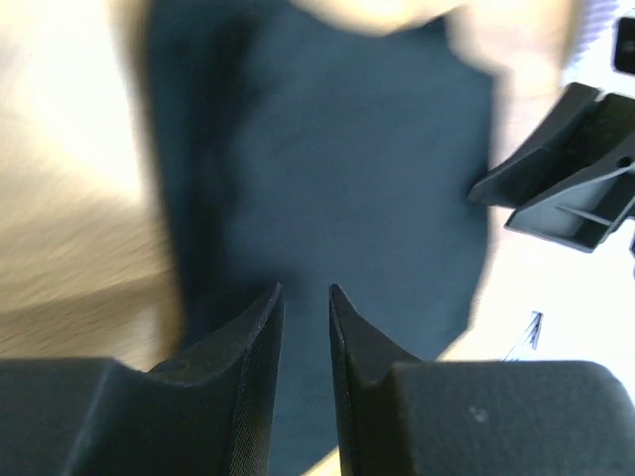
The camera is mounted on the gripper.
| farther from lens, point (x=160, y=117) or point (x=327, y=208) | point (x=327, y=208) |
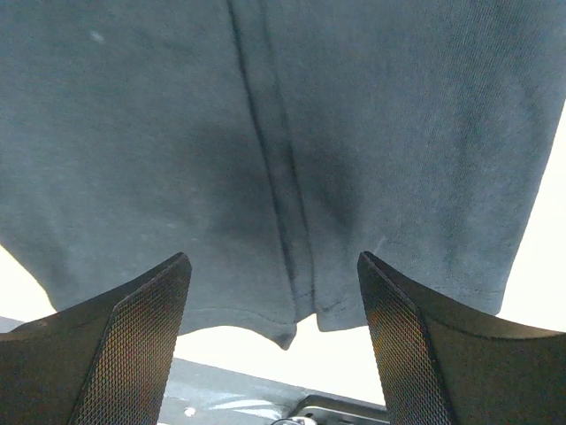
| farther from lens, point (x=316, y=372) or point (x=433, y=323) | point (x=316, y=372) |
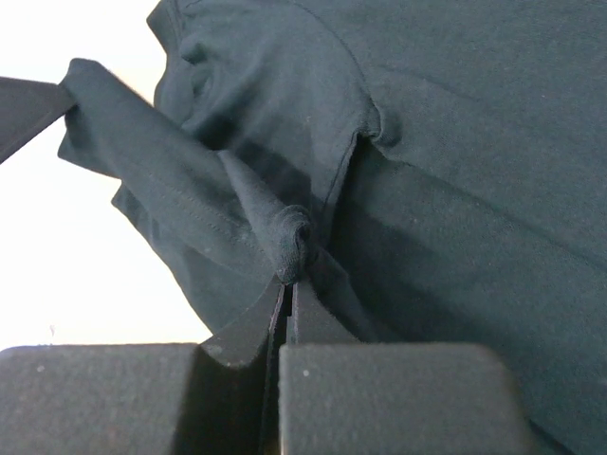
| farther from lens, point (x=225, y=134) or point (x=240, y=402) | point (x=225, y=134) |
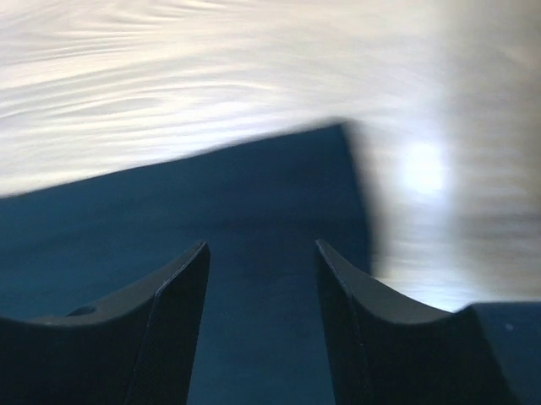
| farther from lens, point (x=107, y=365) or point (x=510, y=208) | point (x=510, y=208) |
